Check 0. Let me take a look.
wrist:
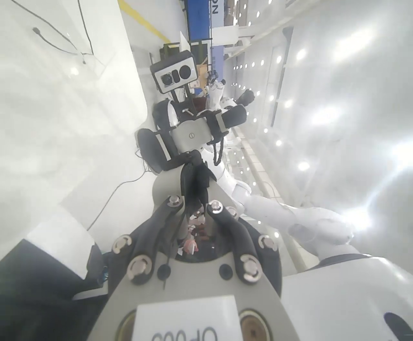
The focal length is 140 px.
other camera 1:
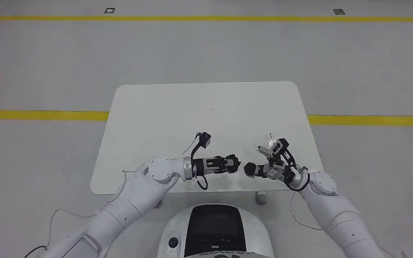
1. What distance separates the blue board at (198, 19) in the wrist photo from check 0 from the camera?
163.6 inches.
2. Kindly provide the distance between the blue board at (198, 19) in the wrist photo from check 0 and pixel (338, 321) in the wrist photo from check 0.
237.2 inches.
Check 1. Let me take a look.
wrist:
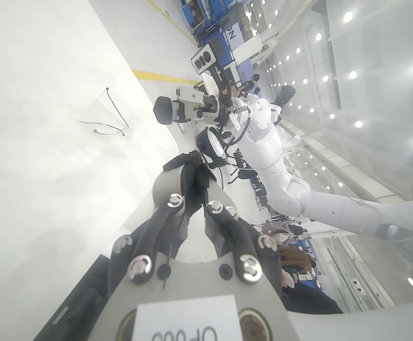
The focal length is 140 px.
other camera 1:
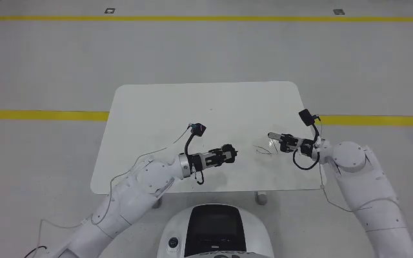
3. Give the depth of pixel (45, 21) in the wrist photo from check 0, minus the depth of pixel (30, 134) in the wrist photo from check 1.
-1.2 inches.
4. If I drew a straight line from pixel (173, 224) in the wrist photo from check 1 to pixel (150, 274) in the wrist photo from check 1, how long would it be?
1.1 inches.
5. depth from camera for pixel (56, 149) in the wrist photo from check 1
9.3 inches.
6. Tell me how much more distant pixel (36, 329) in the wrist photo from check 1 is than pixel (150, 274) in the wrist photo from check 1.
4.2 inches.
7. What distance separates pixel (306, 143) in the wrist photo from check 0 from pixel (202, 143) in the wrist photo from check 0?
225.2 inches.
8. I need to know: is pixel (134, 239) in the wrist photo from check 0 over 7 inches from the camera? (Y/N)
N.
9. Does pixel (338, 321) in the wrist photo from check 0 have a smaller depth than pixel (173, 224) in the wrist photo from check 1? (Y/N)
N.
